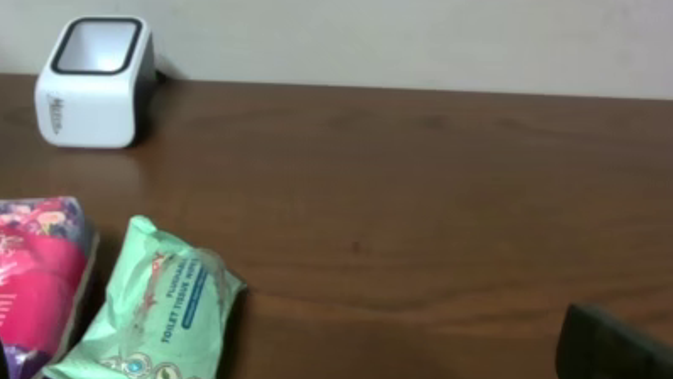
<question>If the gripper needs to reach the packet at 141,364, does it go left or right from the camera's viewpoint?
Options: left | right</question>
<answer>left</answer>
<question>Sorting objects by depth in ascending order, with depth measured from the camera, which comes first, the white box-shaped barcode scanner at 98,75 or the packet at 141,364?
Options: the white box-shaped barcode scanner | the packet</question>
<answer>the packet</answer>
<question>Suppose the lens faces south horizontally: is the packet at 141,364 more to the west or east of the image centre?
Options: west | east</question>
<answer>east</answer>
